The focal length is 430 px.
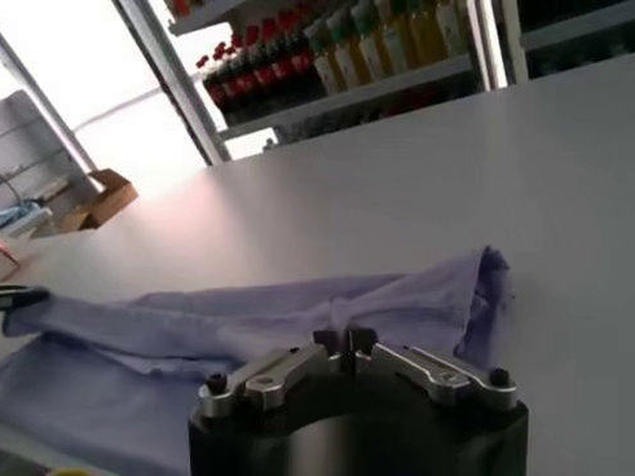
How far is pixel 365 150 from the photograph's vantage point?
608mm

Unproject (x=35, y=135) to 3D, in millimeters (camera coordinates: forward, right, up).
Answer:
(3080, -1983, 723)

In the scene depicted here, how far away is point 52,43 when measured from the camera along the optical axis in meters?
2.538

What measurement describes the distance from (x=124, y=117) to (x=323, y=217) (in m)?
2.580

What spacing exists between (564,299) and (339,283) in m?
0.169

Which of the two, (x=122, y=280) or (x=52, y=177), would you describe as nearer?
(x=122, y=280)

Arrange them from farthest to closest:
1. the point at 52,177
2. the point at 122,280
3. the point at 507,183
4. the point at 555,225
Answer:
1. the point at 52,177
2. the point at 122,280
3. the point at 507,183
4. the point at 555,225

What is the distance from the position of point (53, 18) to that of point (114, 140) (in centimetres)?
72.8

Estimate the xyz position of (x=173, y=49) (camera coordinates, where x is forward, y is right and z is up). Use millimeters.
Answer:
(2200, -725, 951)

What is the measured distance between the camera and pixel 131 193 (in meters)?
2.863

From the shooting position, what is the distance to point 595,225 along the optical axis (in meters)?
0.306

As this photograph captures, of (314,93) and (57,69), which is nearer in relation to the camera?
(314,93)

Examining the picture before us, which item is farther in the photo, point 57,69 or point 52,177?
point 52,177

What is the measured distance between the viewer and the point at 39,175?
10.164 feet

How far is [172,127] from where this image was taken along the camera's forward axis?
255.9 centimetres

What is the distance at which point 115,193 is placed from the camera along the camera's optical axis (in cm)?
281.8

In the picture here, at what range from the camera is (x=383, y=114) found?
4.511ft

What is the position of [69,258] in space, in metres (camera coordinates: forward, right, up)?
(0.803, -0.457, -0.037)

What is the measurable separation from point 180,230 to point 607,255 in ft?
1.841

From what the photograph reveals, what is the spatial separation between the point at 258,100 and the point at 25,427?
1.184 metres

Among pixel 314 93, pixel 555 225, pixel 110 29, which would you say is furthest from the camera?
pixel 110 29

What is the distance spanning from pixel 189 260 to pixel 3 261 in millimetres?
557

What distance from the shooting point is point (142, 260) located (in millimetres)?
635
